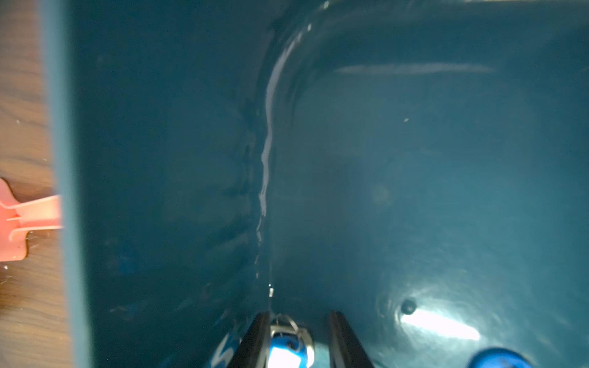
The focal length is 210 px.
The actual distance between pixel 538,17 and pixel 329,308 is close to 12.5 centimeters.
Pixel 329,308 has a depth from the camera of 9.6 centimeters.
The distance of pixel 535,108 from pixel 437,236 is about 5.3 centimeters.
